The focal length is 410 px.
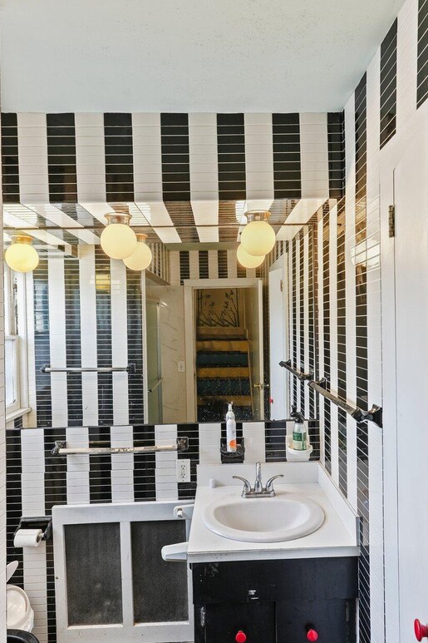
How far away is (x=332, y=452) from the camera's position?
1.73 m

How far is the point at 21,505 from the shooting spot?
6.37 ft

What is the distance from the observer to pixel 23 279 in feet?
6.42

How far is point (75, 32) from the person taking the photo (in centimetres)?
121

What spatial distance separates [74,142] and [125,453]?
137 centimetres

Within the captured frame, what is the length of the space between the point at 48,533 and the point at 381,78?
2.26 m

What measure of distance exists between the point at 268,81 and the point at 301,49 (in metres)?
0.20

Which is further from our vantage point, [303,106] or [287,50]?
[303,106]

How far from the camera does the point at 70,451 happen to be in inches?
75.6

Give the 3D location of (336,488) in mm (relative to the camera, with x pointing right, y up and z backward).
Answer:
(501, -685, -1637)

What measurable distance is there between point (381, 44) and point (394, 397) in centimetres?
105

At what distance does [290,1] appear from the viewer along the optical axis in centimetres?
108

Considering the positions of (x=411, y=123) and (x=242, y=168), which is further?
(x=242, y=168)

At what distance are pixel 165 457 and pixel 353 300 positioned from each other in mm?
1123

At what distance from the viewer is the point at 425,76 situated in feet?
3.14

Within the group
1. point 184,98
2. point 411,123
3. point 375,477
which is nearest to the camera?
point 411,123

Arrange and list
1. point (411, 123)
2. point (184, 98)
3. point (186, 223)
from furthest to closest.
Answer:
point (186, 223), point (184, 98), point (411, 123)

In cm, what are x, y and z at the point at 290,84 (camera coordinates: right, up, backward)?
(27, 84, -147)

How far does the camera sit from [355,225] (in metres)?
1.48

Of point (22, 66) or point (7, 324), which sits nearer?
point (22, 66)

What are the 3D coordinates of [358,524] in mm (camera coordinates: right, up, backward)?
(505, -708, -1389)

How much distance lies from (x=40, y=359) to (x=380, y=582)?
1.64 m

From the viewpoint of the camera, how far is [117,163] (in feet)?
5.51
